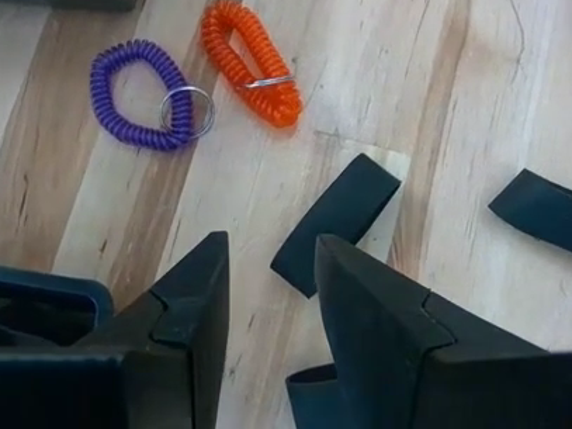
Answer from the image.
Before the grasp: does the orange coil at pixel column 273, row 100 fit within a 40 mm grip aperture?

yes

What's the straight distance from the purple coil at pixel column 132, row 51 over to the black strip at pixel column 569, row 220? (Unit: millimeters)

about 183 mm

